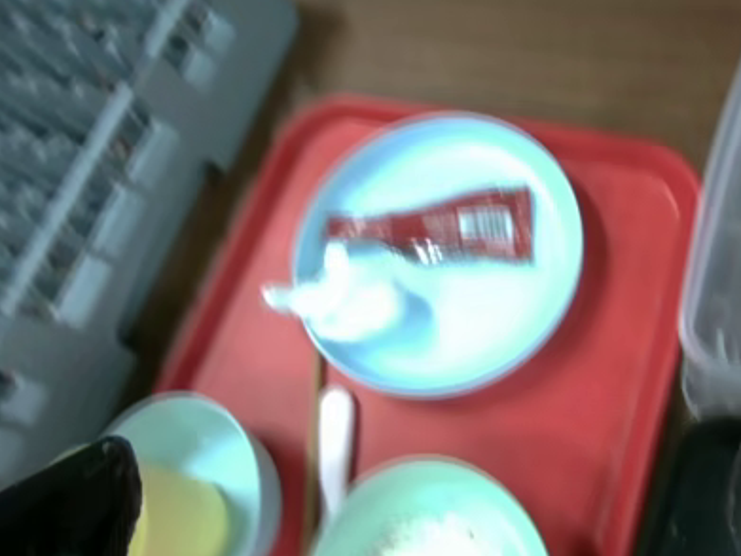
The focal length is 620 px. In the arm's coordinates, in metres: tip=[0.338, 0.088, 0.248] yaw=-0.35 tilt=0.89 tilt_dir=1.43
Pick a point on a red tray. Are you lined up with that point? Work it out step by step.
Red tray: pixel (560, 427)
Where the gripper would land, going straight down: (557, 510)
Error right in the image ≈ 0.004 m
Error up in the image ≈ 0.042 m
Image right, in the arm's axes = (cos(yaw), sin(yaw)) = (cos(-0.35), sin(-0.35)) = (0.939, -0.343)
Image up, in the arm's axes = (-sin(yaw), cos(yaw)) = (0.343, 0.939)
Move = error right * image right + error up * image up = 0.004 * (0.939, -0.343) + 0.042 * (0.343, 0.939) = (0.018, 0.038) m
New position = tip + move = (0.338, 0.088) + (0.018, 0.038) = (0.356, 0.126) m
Length of the move = sqrt(0.018^2 + 0.038^2) = 0.042 m
Lined up (within 0.02 m)? 0.042 >= 0.02, so no
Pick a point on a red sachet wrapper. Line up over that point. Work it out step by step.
Red sachet wrapper: pixel (474, 226)
Where the gripper would land, going straight down: (557, 510)
Error right in the image ≈ -0.038 m
Error up in the image ≈ 0.162 m
Image right, in the arm's axes = (cos(yaw), sin(yaw)) = (cos(-0.35), sin(-0.35)) = (0.939, -0.343)
Image up, in the arm's axes = (-sin(yaw), cos(yaw)) = (0.343, 0.939)
Move = error right * image right + error up * image up = -0.038 * (0.939, -0.343) + 0.162 * (0.343, 0.939) = (0.020, 0.165) m
New position = tip + move = (0.338, 0.088) + (0.020, 0.165) = (0.358, 0.253) m
Length of the move = sqrt(0.020^2 + 0.165^2) = 0.166 m
Already lined up (within 0.02 m)? 0.166 >= 0.02, so no
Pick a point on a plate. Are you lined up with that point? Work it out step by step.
Plate: pixel (487, 304)
Where the gripper would land, going straight down: (557, 510)
Error right in the image ≈ -0.033 m
Error up in the image ≈ 0.115 m
Image right, in the arm's axes = (cos(yaw), sin(yaw)) = (cos(-0.35), sin(-0.35)) = (0.939, -0.343)
Image up, in the arm's axes = (-sin(yaw), cos(yaw)) = (0.343, 0.939)
Move = error right * image right + error up * image up = -0.033 * (0.939, -0.343) + 0.115 * (0.343, 0.939) = (0.008, 0.119) m
New position = tip + move = (0.338, 0.088) + (0.008, 0.119) = (0.346, 0.207) m
Length of the move = sqrt(0.008^2 + 0.119^2) = 0.119 m
Lined up (within 0.02 m)? 0.119 >= 0.02, so no
